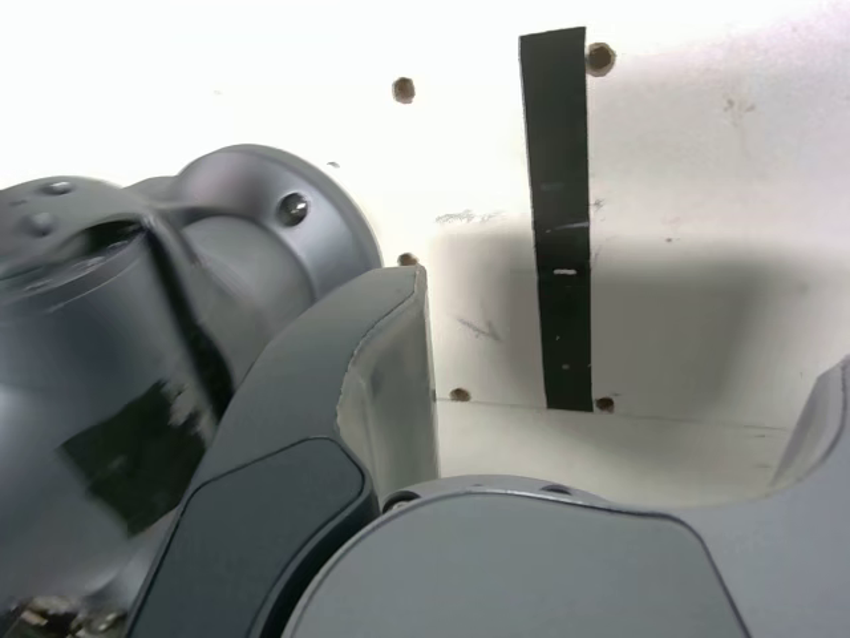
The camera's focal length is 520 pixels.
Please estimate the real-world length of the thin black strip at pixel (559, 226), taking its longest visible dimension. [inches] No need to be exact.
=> 6 inches
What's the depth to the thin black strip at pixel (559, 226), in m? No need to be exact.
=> 0.19 metres
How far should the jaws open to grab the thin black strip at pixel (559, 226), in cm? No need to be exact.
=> 2 centimetres
